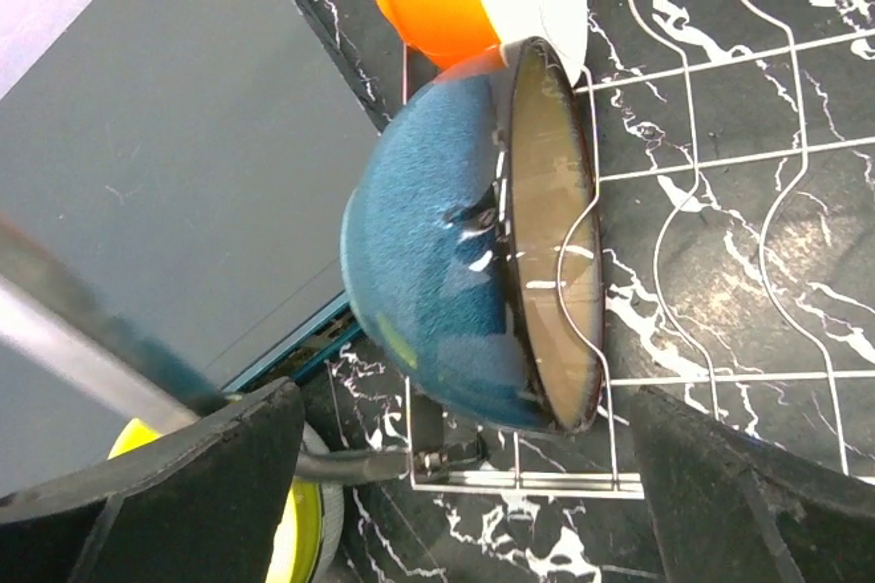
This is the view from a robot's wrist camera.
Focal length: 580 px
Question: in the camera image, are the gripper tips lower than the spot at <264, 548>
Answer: no

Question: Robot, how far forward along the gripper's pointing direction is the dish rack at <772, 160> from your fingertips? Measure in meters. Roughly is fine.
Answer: 0.14 m

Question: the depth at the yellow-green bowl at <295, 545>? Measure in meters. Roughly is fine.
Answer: 0.23 m

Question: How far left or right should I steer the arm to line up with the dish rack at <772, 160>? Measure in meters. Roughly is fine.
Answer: right by 0.14 m

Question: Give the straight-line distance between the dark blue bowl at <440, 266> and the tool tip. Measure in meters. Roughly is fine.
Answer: 0.03 m

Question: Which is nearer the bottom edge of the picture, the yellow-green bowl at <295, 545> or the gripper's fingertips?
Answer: the yellow-green bowl at <295, 545>

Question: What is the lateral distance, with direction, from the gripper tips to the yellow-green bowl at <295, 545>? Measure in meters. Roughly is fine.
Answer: left by 0.07 m

